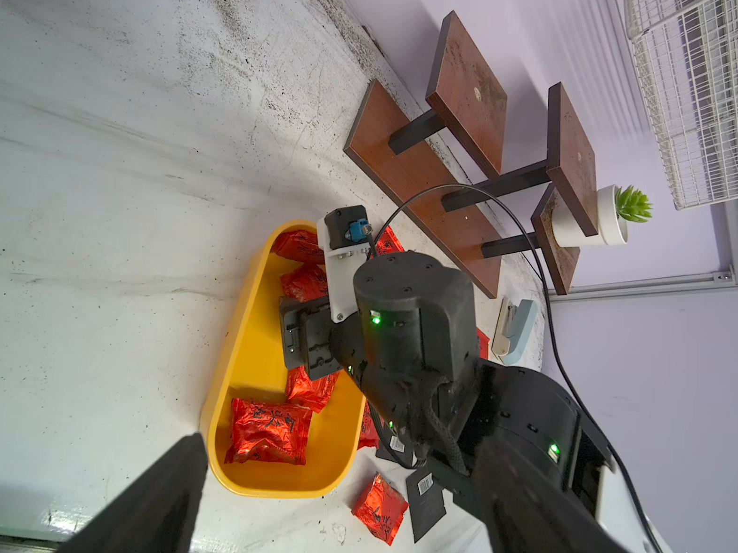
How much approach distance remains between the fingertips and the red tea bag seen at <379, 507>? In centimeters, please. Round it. 18 cm more.
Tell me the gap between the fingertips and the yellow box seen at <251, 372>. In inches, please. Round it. Something like 11 in.
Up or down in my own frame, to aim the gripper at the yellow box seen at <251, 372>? In gripper coordinates, the vertical direction toward the yellow box seen at <251, 372> is down.
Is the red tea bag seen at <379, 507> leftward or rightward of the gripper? I'm going with right.
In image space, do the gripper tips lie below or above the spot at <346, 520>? In the 2D image, the gripper tips are above the spot at <346, 520>.
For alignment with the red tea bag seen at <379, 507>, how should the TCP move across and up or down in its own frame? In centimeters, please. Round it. Move the gripper 4 cm right and 35 cm down.
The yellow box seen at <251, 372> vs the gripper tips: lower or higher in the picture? The yellow box seen at <251, 372> is higher in the picture.
